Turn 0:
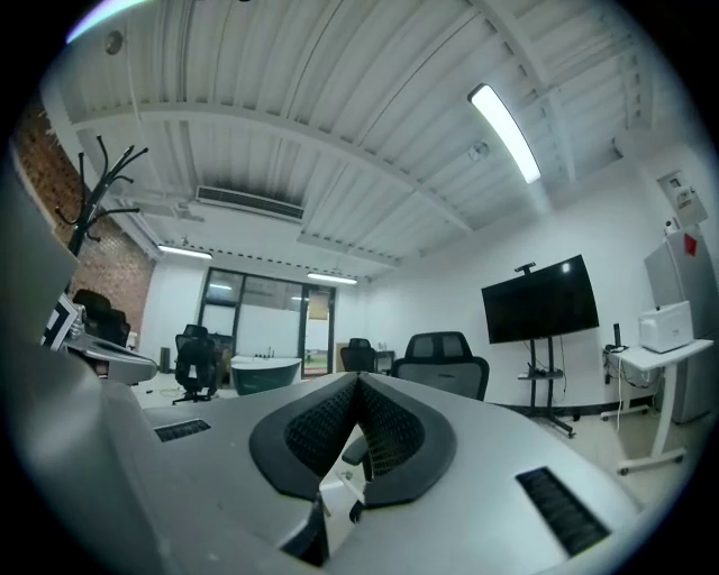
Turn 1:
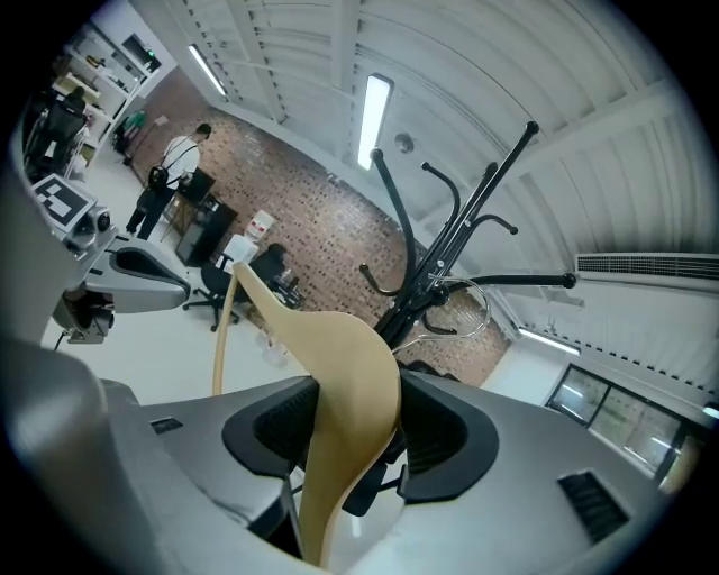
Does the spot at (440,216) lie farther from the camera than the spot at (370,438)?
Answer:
yes
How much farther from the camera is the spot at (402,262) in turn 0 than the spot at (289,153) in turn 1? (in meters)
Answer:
1.98 m
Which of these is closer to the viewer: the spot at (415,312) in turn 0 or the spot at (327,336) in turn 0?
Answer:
the spot at (415,312) in turn 0
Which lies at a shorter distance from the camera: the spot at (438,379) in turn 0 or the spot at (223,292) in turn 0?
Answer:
the spot at (438,379) in turn 0
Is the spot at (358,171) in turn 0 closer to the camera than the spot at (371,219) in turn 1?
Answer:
yes
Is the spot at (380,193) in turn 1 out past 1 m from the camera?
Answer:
yes
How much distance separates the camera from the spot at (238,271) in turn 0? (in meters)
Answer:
approx. 4.69 m
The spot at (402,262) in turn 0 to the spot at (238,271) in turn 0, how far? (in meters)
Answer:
approx. 4.99 m
